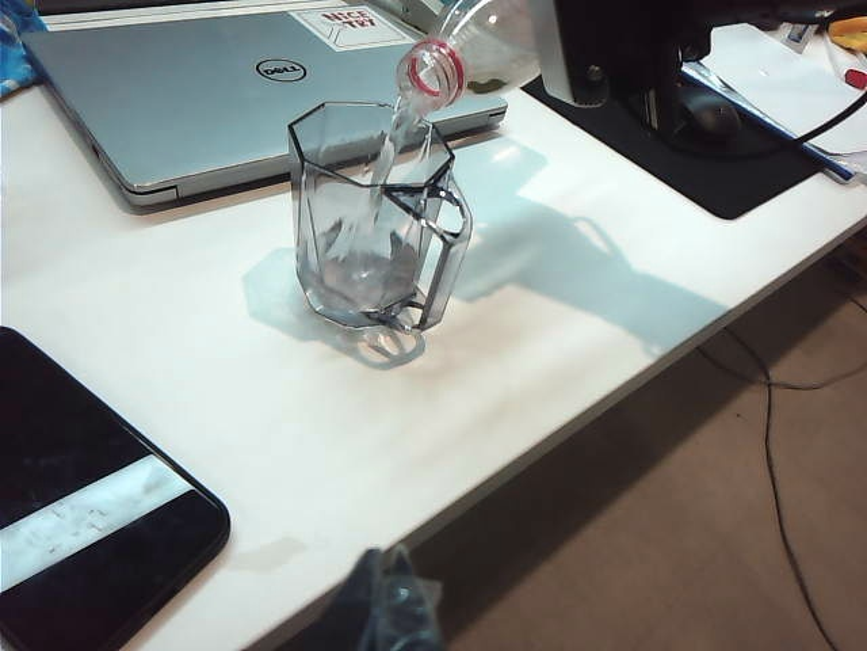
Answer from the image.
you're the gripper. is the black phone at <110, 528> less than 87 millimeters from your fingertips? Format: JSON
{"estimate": false}
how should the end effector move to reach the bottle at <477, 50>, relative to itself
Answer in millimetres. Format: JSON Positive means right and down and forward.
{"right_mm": 22, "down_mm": -51, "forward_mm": 265}
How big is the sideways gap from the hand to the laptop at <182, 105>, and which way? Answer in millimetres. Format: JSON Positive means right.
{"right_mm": -184}
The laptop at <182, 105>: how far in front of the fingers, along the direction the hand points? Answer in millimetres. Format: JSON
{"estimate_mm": 401}
